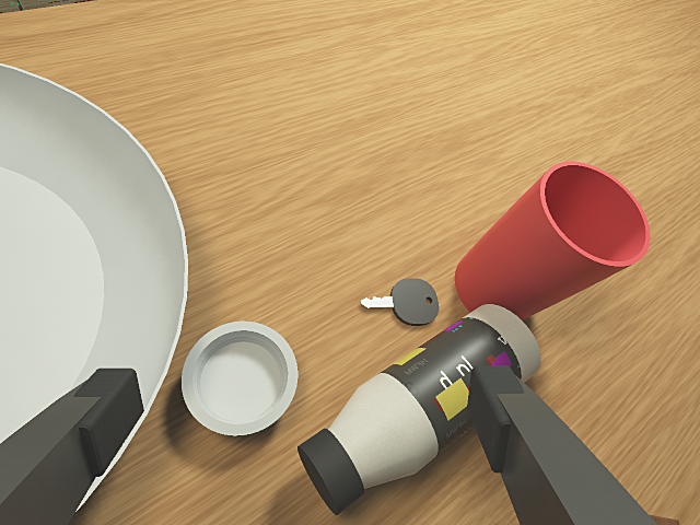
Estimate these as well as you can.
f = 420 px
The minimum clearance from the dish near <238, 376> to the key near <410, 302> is 2in.
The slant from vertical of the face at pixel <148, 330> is 54°.
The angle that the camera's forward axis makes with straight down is 30°.
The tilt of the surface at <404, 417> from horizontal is 4°.
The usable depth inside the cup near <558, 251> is 3in.
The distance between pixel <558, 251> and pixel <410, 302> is 3in.
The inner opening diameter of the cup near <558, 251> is 2in.
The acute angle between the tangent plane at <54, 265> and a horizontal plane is 0°.
